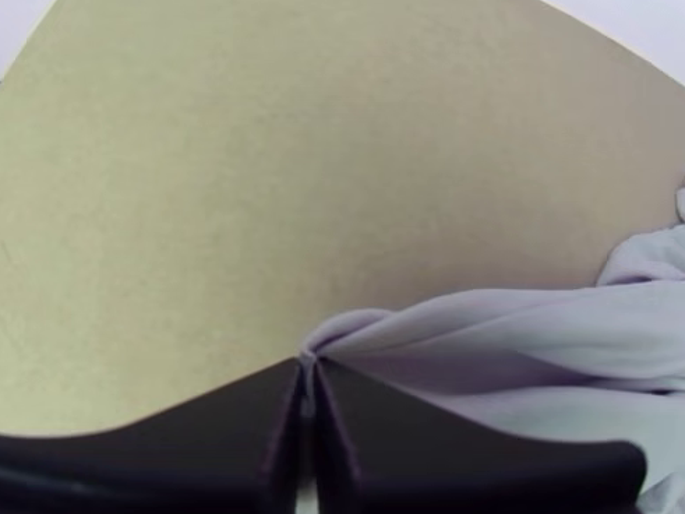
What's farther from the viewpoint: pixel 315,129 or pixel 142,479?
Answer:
Pixel 315,129, it's more distant.
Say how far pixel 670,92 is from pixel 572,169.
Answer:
About 338 millimeters apart.
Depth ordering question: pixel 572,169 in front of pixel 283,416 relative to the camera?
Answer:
no
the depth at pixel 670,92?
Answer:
Approximately 520 millimeters.
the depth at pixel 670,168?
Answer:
The depth is 432 millimeters.
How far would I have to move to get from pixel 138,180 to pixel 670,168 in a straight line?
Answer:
Somewhere around 509 millimeters.
